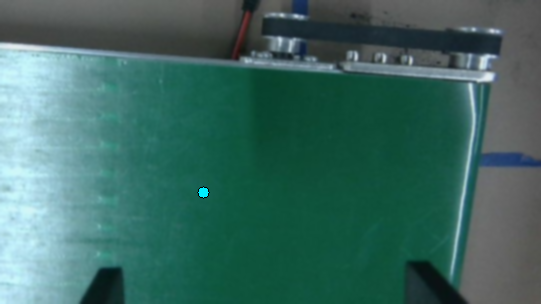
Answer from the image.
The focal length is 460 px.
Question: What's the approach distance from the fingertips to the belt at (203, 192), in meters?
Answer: The belt at (203, 192): 0.082m.

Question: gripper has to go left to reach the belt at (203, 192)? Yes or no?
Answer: Yes

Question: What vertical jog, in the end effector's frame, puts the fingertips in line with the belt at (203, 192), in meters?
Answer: Approximately 0.004m up.

